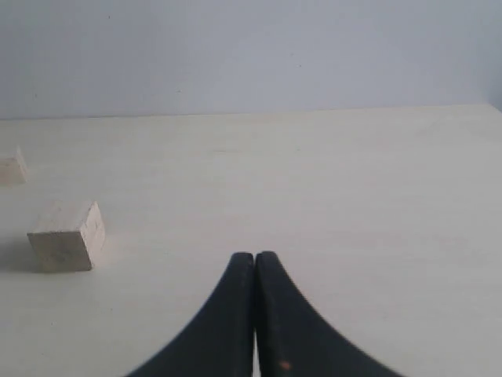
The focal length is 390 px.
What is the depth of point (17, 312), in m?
0.34
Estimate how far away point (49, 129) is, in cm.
64.3
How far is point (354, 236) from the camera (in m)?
0.41
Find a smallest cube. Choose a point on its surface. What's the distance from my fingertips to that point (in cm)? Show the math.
Where the fingertips would meet: at (254, 281), depth ≈ 12.0 cm
Smallest cube: at (67, 236), depth ≈ 35.8 cm
Forward = object depth − fingertip depth = 35.8 − 12.0 = 23.8 cm
Right of the fingertips ≈ -16.9 cm
Down from the fingertips ≈ 2.4 cm
Total distance = √(forward² + right² + down²) = √(23.8² + (-16.9)² + 2.4²) = 29.3 cm
